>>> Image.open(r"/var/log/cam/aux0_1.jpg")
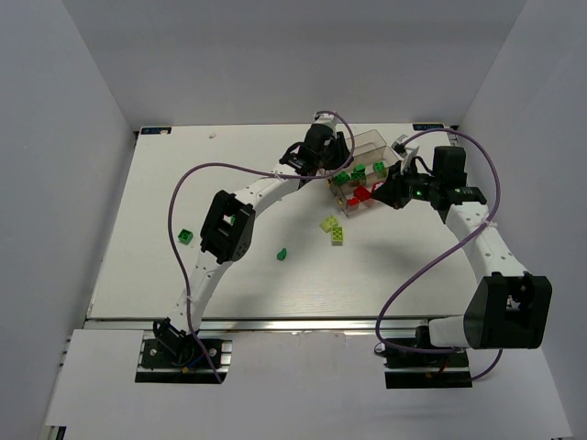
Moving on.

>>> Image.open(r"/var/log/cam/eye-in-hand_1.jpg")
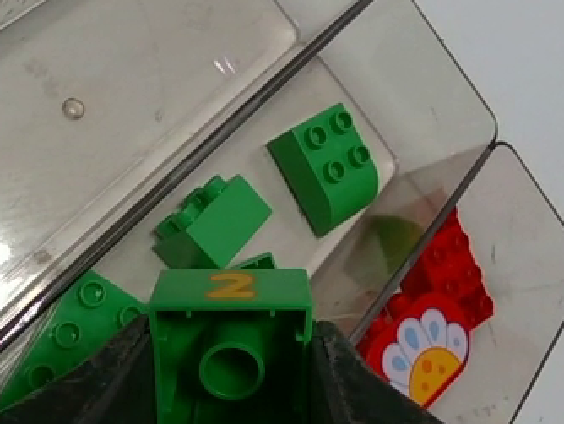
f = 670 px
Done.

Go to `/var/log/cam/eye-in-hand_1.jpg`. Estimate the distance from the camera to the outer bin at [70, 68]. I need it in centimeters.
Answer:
24.9 cm
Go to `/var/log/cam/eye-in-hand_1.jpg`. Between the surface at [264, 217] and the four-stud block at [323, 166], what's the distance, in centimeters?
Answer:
4.7 cm
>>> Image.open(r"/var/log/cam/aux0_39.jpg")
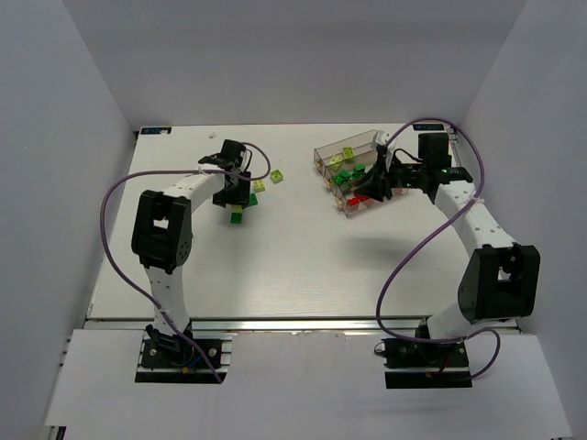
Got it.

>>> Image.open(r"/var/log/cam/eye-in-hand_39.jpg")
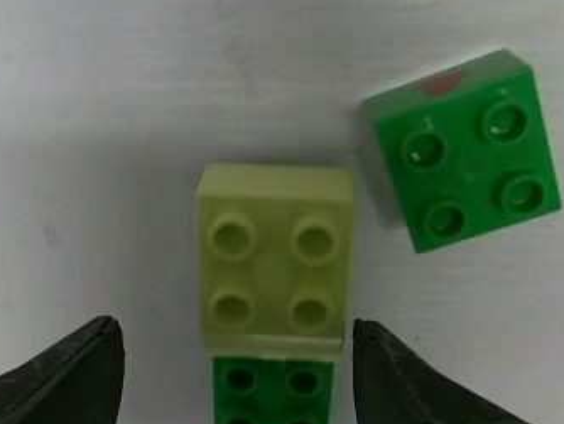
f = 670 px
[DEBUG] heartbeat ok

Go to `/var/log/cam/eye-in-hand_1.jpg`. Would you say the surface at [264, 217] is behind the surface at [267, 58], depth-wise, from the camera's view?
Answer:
No
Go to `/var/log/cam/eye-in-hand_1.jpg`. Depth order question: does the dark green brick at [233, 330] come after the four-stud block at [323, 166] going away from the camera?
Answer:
No
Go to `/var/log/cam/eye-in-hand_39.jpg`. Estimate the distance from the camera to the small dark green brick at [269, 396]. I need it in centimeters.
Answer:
16.9 cm
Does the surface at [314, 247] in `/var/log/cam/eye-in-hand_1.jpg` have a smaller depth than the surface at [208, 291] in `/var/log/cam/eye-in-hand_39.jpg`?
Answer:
No
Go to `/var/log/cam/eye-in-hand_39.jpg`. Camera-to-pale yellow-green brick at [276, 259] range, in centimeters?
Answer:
13.5 cm
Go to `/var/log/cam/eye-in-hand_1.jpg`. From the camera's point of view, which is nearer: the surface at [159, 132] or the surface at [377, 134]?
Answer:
The surface at [159, 132]
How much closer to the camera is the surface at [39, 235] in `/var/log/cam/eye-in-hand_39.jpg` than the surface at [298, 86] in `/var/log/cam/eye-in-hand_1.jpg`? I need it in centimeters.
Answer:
13.9 cm
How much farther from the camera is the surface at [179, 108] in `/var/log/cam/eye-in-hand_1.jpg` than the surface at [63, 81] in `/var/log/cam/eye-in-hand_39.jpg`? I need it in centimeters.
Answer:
12.0 cm
